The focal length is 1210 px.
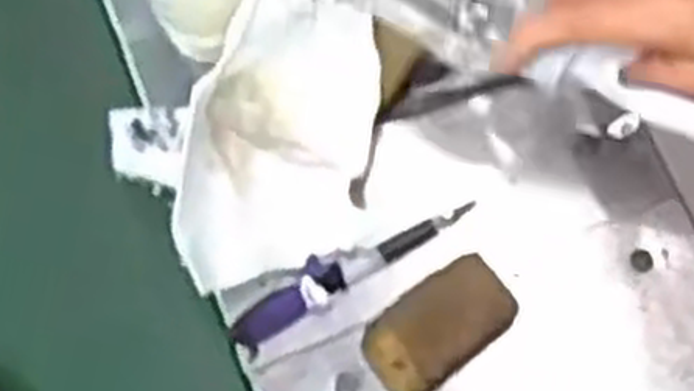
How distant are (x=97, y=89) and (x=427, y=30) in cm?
36.4

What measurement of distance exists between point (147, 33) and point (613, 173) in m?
0.251

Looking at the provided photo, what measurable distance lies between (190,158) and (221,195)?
0.91 inches

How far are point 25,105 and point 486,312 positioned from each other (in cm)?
40.0

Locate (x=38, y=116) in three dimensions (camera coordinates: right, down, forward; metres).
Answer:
(-0.203, -0.052, 0.838)

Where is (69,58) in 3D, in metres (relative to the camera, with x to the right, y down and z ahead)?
(-0.186, -0.092, 0.854)

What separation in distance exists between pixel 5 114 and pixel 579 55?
0.457 meters

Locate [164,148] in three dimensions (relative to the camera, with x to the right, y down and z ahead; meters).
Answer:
(-0.087, -0.022, 0.598)

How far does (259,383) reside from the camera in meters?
0.597

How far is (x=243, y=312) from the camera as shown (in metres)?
0.595

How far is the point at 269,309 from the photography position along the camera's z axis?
1.953 feet

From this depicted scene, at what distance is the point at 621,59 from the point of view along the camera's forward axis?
50.2 cm

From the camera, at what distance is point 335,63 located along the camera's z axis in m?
0.608

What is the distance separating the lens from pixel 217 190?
0.586 metres

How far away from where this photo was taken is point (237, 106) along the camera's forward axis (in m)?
0.616

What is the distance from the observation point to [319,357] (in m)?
0.586

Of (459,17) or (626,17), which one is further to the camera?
(459,17)

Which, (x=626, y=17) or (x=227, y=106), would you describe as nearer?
(x=626, y=17)

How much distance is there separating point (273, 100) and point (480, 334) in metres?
0.157

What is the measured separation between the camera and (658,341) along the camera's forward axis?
56.4 cm

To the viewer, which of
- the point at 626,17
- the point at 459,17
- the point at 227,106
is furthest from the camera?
the point at 227,106

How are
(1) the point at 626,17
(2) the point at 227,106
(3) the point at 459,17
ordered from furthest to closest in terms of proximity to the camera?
(2) the point at 227,106, (3) the point at 459,17, (1) the point at 626,17
